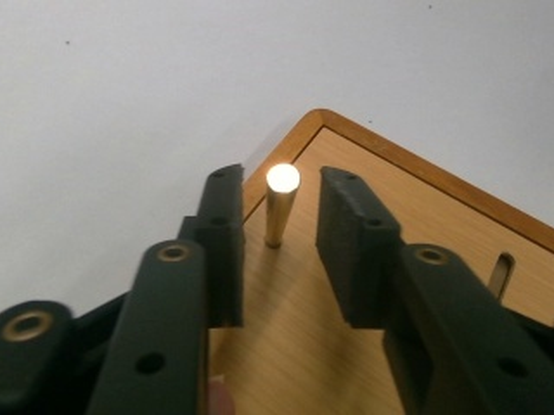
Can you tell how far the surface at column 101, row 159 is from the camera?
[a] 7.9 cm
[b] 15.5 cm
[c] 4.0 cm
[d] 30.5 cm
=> b
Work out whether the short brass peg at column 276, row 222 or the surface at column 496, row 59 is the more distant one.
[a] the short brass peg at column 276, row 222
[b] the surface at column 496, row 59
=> b
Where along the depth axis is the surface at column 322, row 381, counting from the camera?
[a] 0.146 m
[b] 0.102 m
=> b
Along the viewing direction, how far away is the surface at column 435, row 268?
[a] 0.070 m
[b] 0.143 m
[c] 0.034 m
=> a
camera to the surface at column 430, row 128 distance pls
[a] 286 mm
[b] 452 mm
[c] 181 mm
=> c
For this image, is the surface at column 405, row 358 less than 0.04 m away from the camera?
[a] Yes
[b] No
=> b
